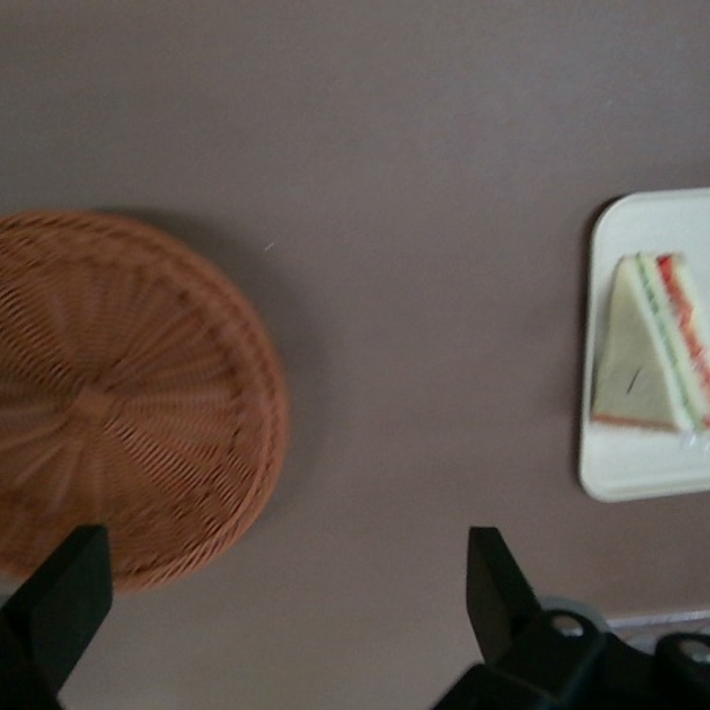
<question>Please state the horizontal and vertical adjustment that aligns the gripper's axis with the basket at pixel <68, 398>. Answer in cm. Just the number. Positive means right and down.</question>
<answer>-19.3, 4.1</answer>
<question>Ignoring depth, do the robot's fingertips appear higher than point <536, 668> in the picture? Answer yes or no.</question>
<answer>Yes.</answer>
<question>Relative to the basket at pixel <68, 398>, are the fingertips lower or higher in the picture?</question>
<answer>Lower.</answer>
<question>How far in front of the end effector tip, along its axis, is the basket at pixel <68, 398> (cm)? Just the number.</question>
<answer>29.9</answer>
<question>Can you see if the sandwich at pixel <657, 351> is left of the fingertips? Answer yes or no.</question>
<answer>No.</answer>
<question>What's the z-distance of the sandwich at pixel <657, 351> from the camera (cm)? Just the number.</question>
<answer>43.5</answer>
